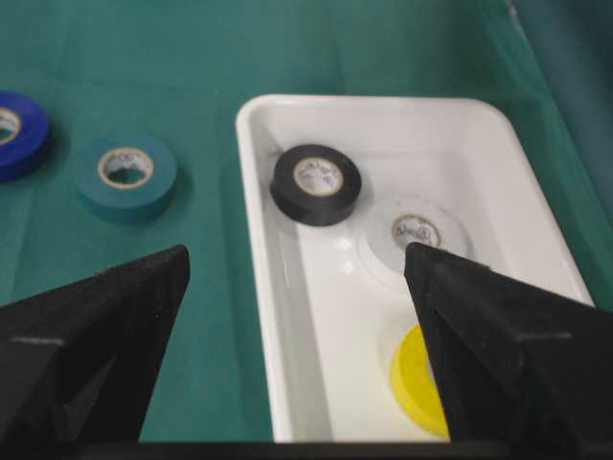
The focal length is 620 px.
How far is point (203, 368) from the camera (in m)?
0.38
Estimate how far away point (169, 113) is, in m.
0.50
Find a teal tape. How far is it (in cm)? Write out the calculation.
Pixel: (118, 155)
Edges: (75, 177), (175, 177)
Apparent size = 175 - 75 = 100 px
True size ≈ 6.8 cm
Depth = focal length · true size / apparent size = 620 · 6.8 / 100 = 42.2 cm
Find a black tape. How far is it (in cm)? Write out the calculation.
Pixel: (316, 194)
Edges: (274, 173), (357, 197)
Apparent size = √((357 - 274)² + (197 - 173)²) = 86 px
True size ≈ 6.3 cm
Depth = focal length · true size / apparent size = 620 · 6.3 / 86 = 45.4 cm
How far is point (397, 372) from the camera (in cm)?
38.6
